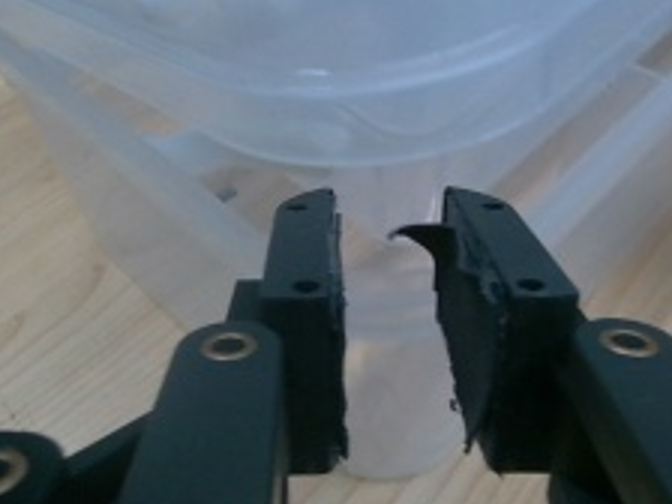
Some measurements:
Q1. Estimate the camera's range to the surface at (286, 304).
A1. Roughly 83 mm

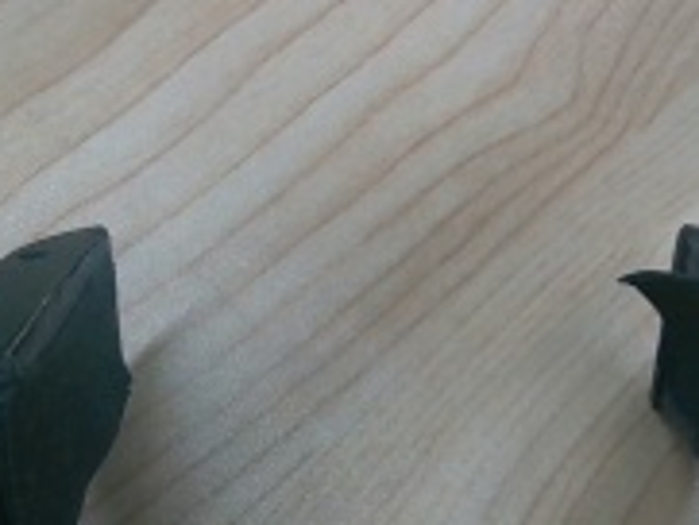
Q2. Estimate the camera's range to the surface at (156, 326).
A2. Roughly 110 mm

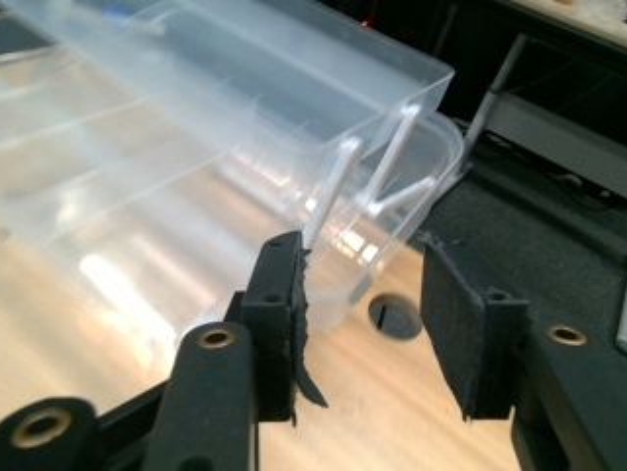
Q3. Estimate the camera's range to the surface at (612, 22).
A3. Roughly 903 mm

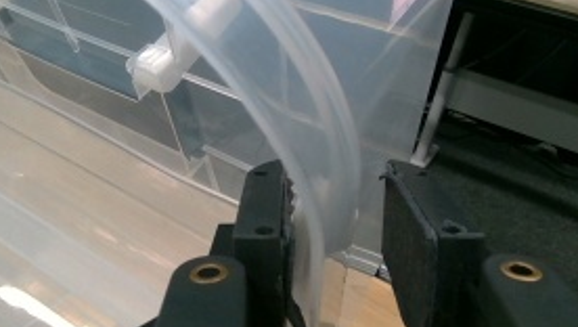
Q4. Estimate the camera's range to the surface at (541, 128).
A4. Roughly 1444 mm

